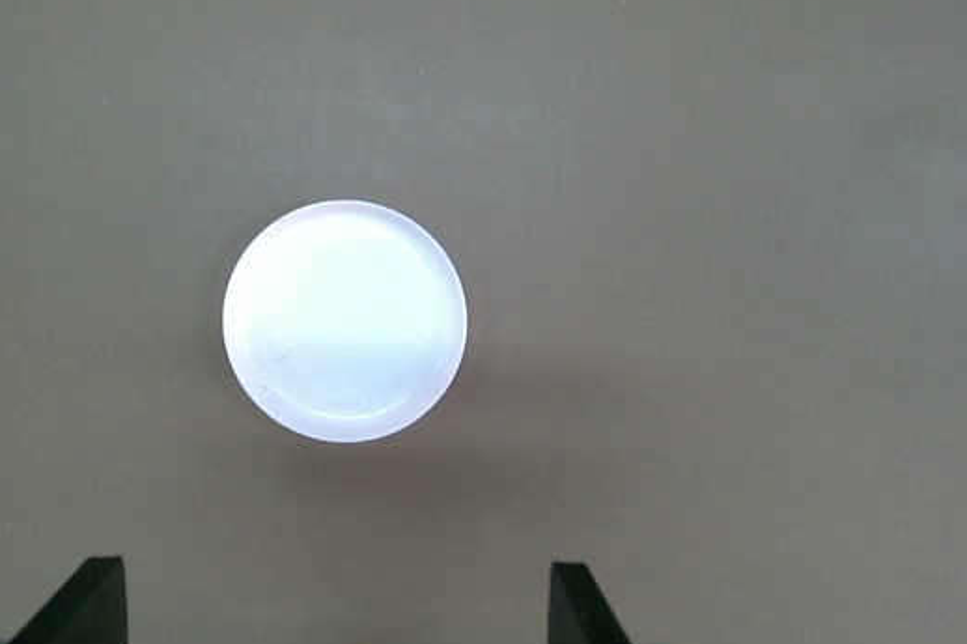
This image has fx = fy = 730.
Q: From this vantage point, how far off is the white plate at pixel <346, 320>?
A: 56.4 cm.
Q: Measure the width of the white plate at pixel <346, 320> from the image.
A: 18.7 cm.
